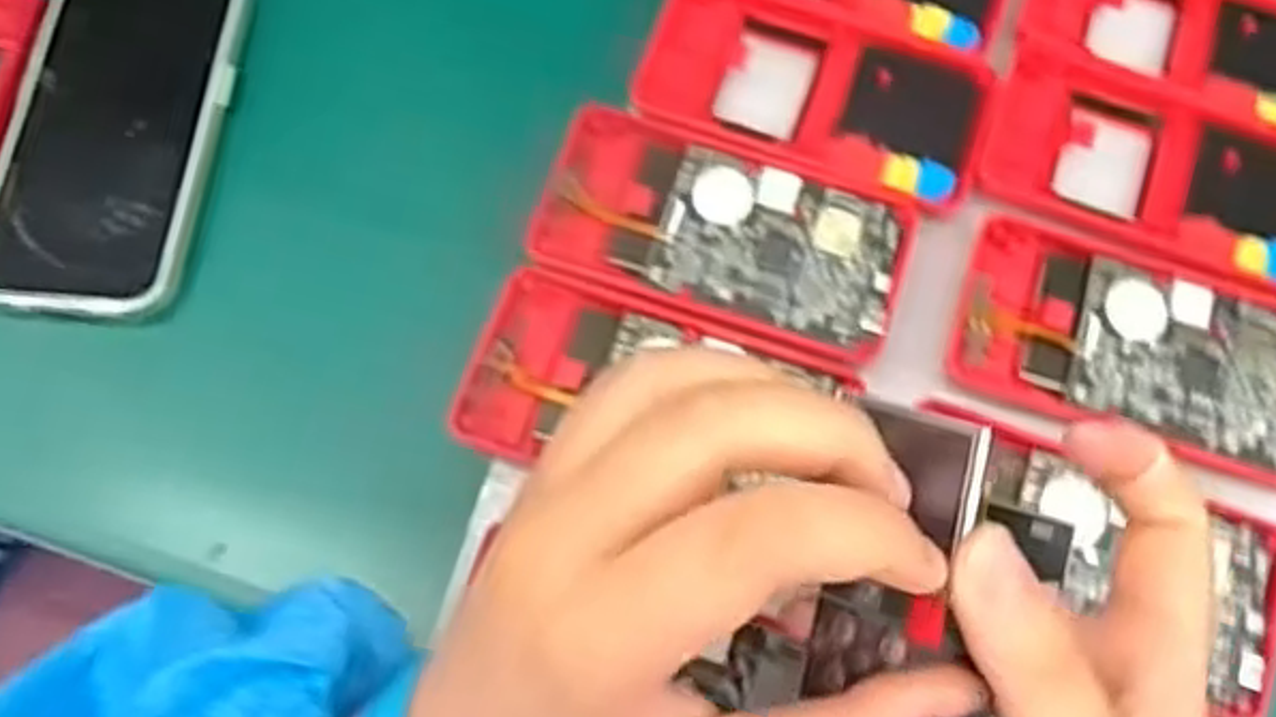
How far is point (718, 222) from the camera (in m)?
0.394
